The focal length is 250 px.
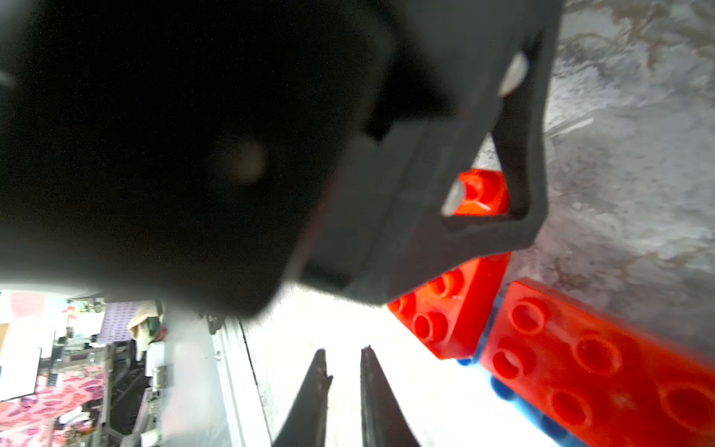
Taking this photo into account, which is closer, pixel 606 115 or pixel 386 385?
pixel 386 385

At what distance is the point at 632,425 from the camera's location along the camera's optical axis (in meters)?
0.068

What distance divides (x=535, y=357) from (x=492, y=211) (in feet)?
0.151

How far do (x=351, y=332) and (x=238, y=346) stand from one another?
215 millimetres

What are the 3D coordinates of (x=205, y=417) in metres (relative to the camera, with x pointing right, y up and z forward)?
(-0.216, -0.284, 0.382)

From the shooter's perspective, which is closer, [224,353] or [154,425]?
[224,353]

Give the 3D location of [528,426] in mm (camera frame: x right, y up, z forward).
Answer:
(78, -83, 107)

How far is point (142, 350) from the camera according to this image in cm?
65.5

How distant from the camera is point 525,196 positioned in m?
0.077

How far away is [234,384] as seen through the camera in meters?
0.320

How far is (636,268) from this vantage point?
0.089 metres

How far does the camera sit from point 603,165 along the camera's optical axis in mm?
96

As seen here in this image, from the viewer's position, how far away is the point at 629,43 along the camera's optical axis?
94 millimetres

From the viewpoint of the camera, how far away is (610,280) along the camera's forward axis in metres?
0.093

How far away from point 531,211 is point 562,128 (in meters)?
0.055

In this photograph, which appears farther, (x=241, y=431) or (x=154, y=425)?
(x=154, y=425)

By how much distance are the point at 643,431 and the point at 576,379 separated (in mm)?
15

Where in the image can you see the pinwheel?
(600, 368)
